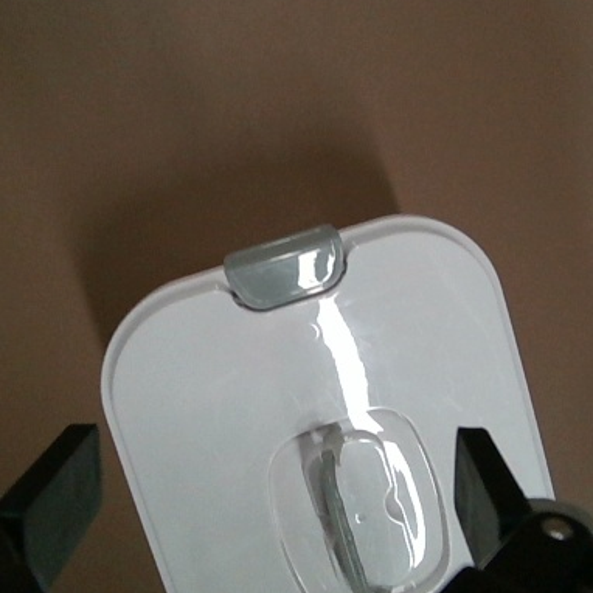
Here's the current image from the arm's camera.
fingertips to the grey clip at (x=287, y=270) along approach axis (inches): 6.6
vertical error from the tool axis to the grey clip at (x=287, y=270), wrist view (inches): 1.0 up
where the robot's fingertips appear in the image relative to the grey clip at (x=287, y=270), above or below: below
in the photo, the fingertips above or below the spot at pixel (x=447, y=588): above
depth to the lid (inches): 13.4
